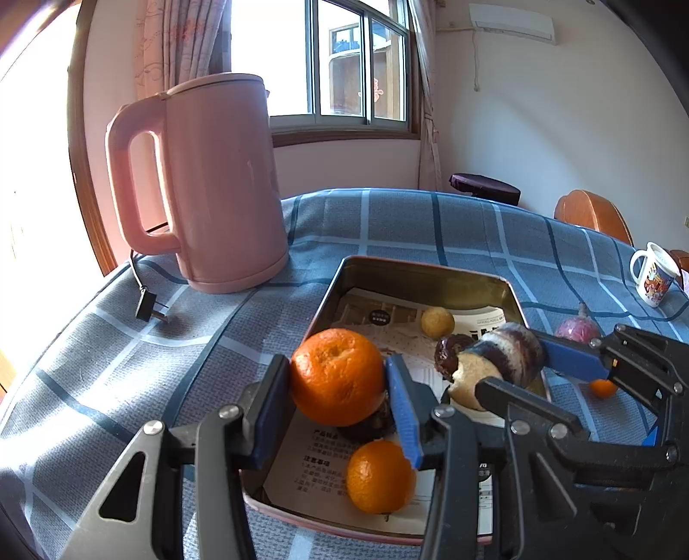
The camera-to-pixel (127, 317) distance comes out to 21.5 centimetres.
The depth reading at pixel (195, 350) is 18.2 centimetres.
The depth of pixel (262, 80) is 19.6 centimetres.
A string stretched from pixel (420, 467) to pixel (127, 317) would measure 29.2 centimetres.
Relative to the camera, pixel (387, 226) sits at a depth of 34.8 centimetres.
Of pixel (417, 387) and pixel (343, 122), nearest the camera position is pixel (417, 387).
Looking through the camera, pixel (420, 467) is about 6.2 centimetres away.
